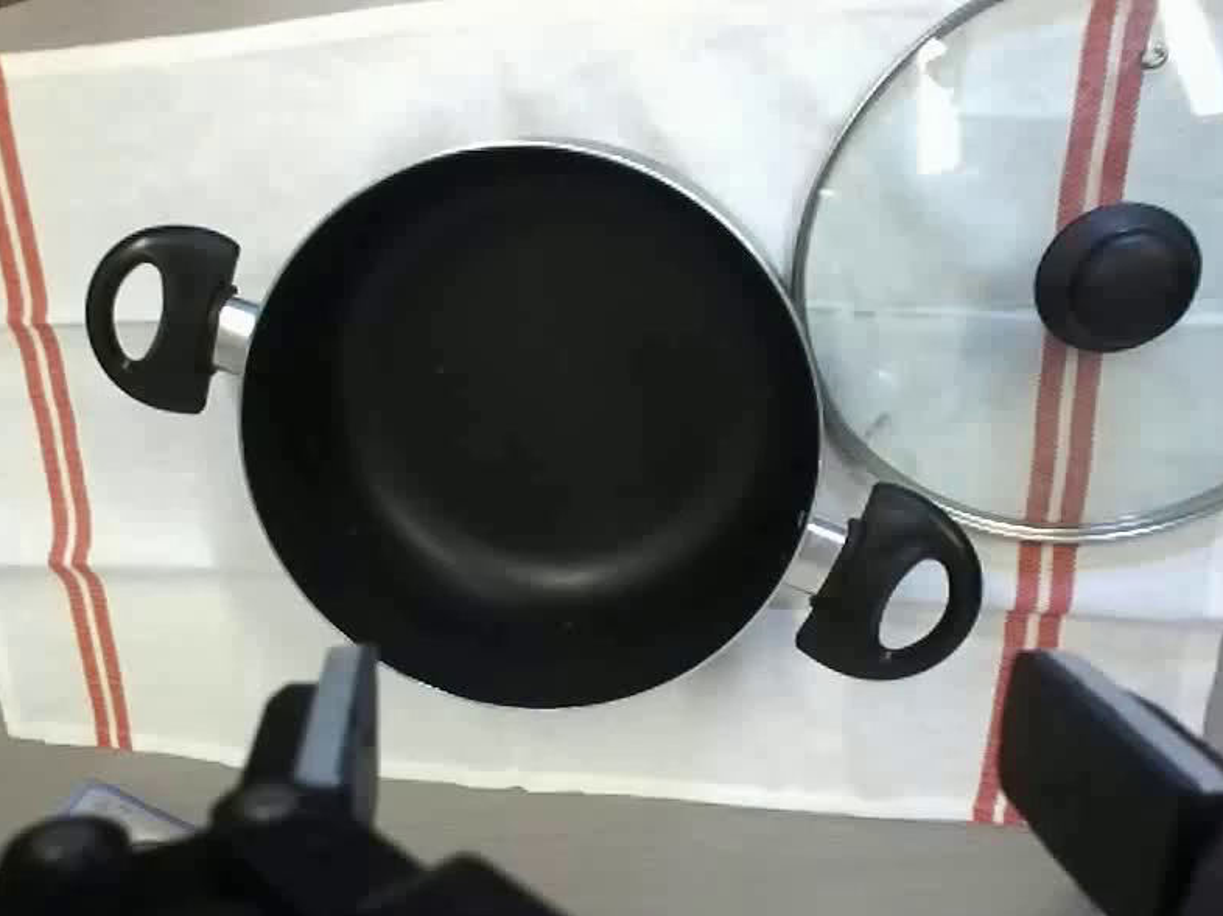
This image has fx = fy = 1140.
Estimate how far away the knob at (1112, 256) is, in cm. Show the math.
Real span ≈ 5.7 cm
Endpoints: (1099, 207), (1136, 347)
Span in the image = √((1136 − 1099)² + (347 − 207)²) = 145 px
Depth = focal length × real span / span in the image = 1140 × 5.7 / 145 = 44.8 cm
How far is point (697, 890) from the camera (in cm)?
68.3
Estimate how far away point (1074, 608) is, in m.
0.559
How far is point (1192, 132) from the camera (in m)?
0.466
